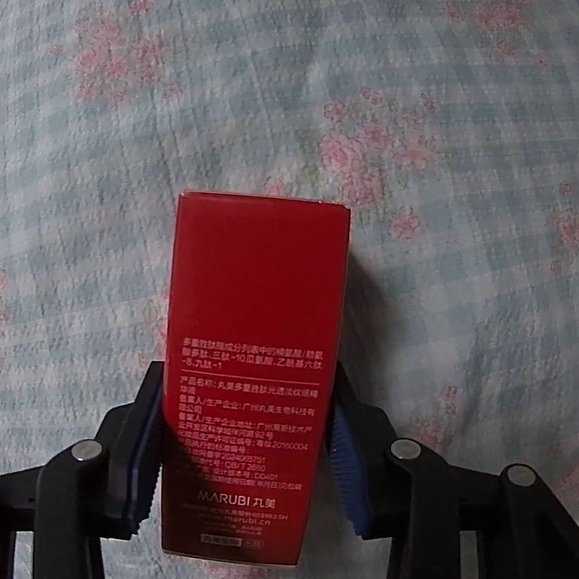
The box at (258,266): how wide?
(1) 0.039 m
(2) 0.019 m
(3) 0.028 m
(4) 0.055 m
1
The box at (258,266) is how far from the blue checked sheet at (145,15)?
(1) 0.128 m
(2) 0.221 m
1
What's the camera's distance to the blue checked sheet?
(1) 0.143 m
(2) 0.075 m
1
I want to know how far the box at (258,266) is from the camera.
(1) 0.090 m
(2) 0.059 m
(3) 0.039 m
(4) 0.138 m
1
